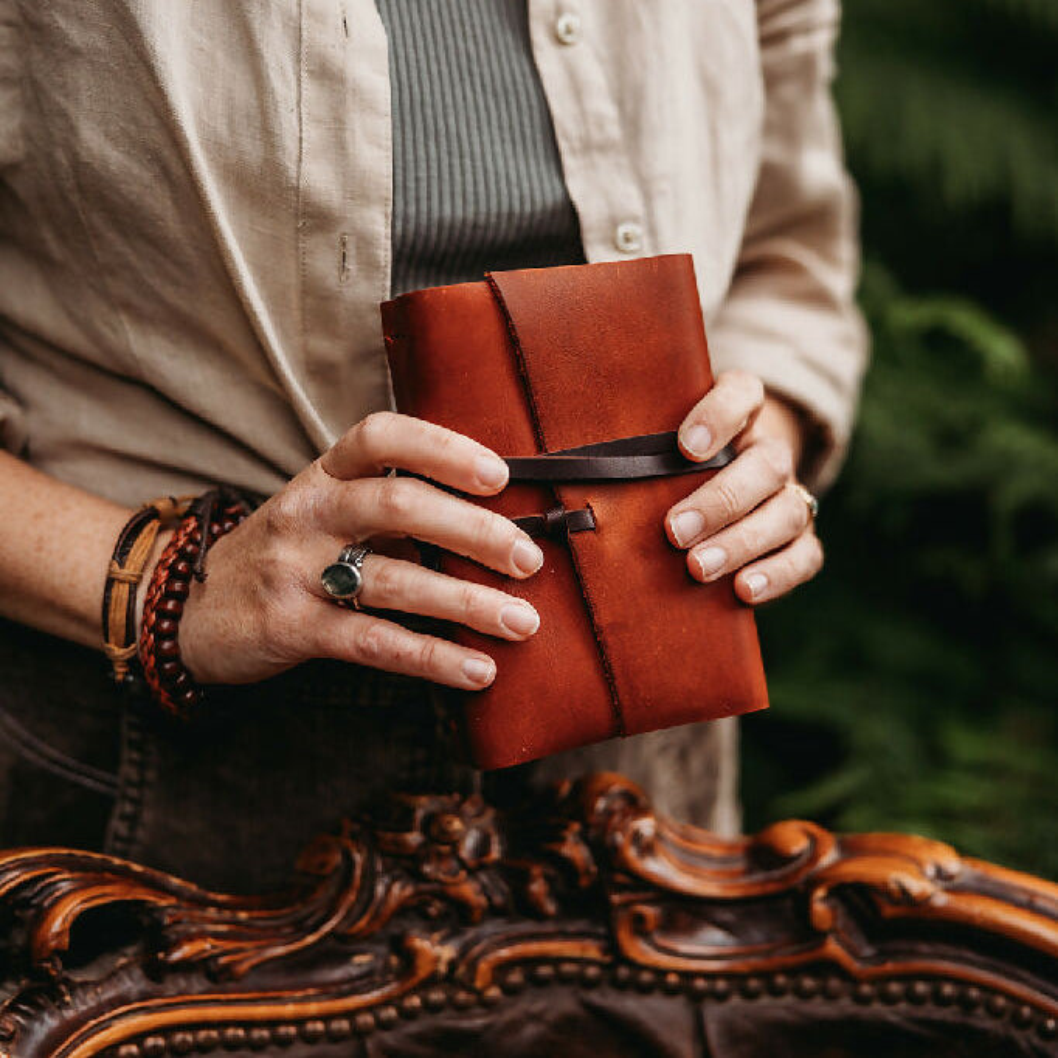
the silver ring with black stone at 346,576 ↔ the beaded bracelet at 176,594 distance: 0.083 metres.
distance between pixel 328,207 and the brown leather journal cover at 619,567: 0.176 metres.
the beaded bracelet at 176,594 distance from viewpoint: 0.610 metres.
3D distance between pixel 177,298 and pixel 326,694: 0.167 metres.
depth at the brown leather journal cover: 0.558 metres.
